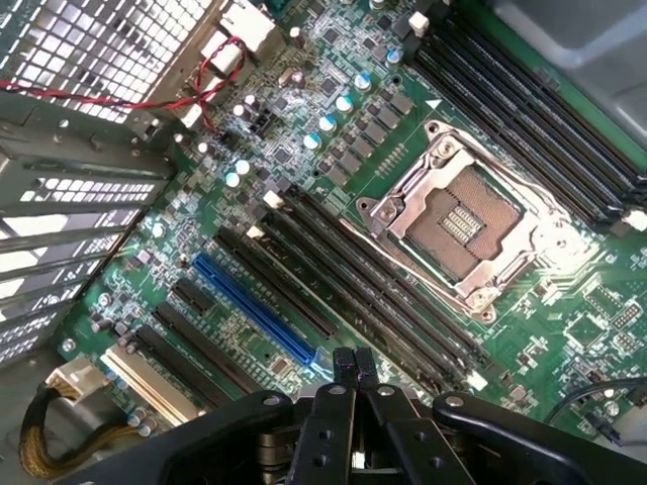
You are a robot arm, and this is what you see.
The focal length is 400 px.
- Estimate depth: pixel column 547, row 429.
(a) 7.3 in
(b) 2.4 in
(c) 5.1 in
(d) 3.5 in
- d
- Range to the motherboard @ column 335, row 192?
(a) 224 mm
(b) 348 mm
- a
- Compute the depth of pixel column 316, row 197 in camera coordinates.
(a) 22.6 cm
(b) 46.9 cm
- a
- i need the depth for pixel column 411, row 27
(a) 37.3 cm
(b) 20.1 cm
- b
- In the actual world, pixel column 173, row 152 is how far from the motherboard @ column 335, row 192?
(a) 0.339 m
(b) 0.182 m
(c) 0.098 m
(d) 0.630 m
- c
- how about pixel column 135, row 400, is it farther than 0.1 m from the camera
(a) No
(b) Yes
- b
